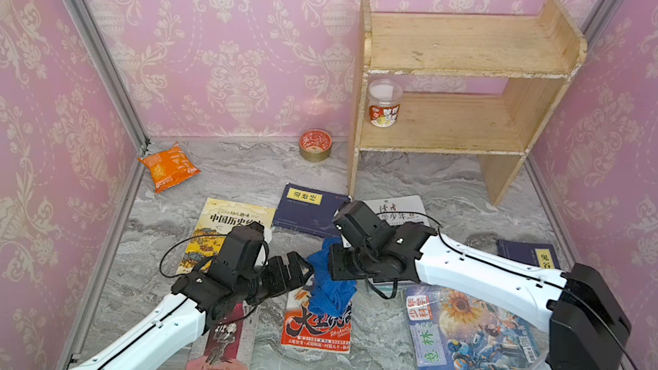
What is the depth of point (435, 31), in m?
0.847
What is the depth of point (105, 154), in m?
1.080
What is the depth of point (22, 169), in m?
0.778
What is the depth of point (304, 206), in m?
1.064
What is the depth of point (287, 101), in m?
1.172
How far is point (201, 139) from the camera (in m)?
1.260
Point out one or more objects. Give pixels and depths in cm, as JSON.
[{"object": "wooden two-tier shelf", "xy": [536, 55], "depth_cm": 78.8}, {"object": "white red cup", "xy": [385, 96], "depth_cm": 94.5}, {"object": "orange snack bag", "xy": [169, 169], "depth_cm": 111.2}]
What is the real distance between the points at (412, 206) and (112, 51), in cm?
88.8
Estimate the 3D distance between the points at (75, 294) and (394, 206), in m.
0.808
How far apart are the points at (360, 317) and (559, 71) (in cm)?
63.5
